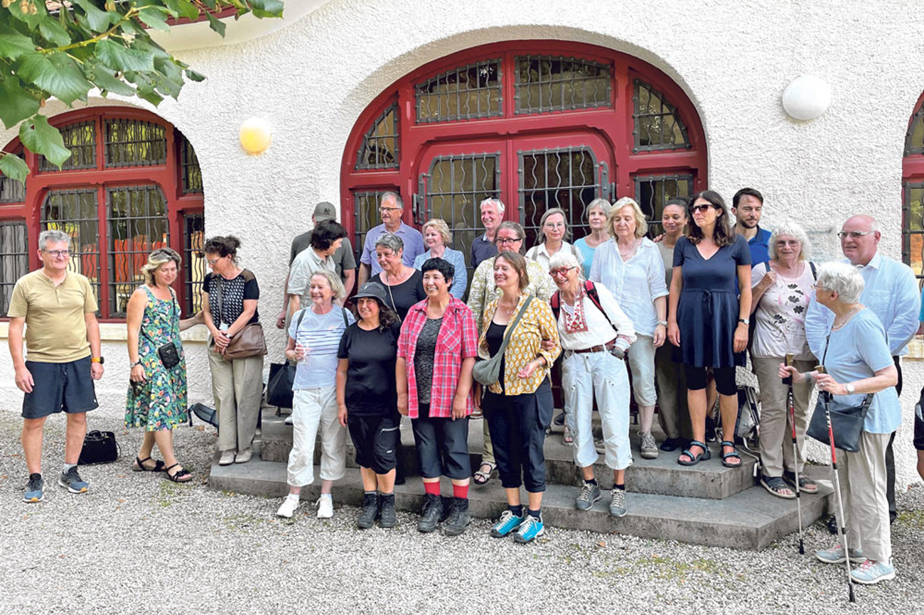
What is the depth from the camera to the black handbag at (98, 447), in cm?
591.8
